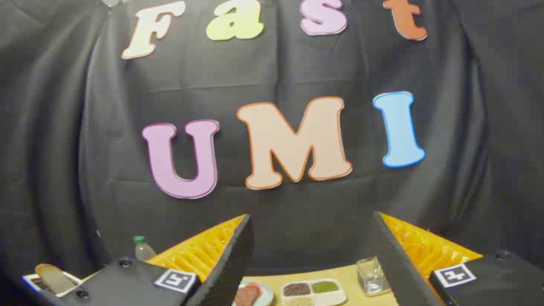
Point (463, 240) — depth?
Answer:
The photo places point (463, 240) at a depth of 758 mm.
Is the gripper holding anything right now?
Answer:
No, nothing
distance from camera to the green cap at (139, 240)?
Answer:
Looking through the camera, the green cap at (139, 240) is about 572 mm away.
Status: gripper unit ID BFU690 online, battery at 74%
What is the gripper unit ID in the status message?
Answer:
The gripper unit ID is BFU690.
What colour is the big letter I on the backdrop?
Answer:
The letter I is blue.
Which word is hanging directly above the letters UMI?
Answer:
The word Fast
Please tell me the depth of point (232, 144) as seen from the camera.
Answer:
The distance between the lens and point (232, 144) is 790 mm.
